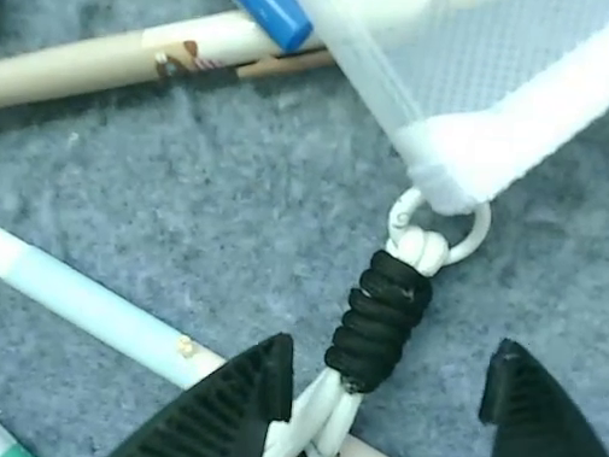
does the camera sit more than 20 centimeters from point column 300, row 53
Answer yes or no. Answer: no
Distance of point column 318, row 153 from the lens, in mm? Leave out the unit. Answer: 129
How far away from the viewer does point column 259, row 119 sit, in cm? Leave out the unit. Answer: 13.0
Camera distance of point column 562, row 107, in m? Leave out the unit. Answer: 0.092
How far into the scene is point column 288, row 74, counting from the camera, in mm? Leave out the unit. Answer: 127
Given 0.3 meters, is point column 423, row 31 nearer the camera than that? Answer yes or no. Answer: yes
